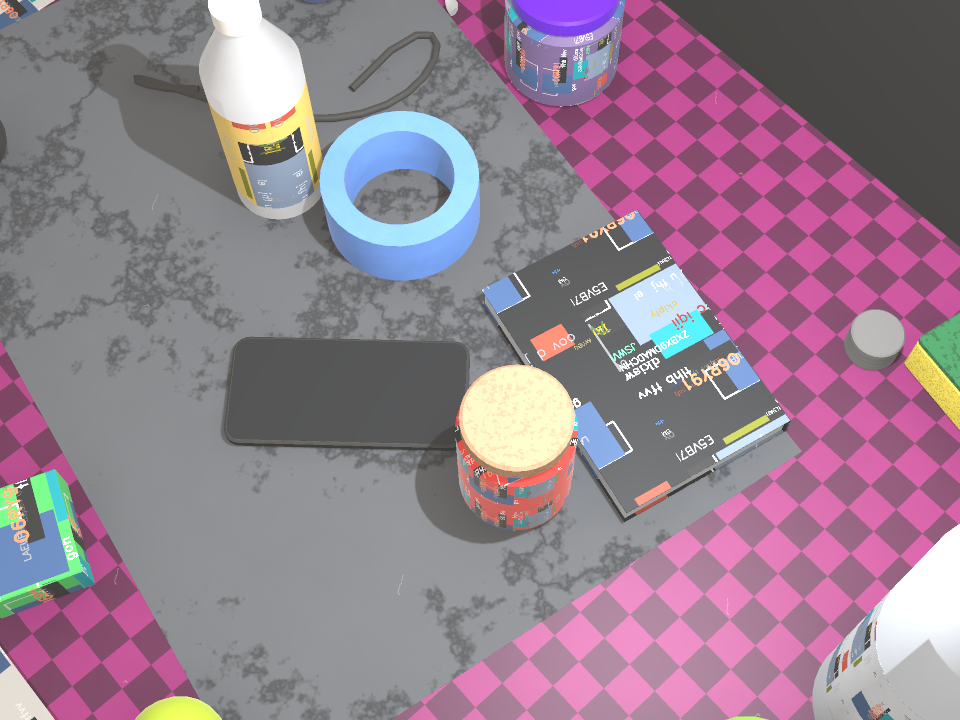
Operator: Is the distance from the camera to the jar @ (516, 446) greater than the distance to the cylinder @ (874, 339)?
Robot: no
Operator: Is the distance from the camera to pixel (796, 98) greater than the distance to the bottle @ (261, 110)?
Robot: yes
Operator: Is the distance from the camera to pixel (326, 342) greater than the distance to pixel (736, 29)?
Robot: no
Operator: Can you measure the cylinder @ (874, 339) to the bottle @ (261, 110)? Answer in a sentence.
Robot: It comes to 42.7 centimeters.
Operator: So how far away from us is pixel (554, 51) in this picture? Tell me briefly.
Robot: Roughly 94.8 centimeters.
